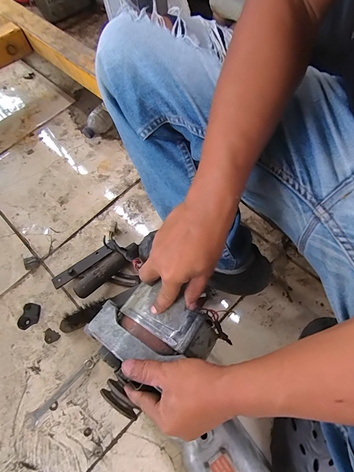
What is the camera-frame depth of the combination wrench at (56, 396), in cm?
52.7
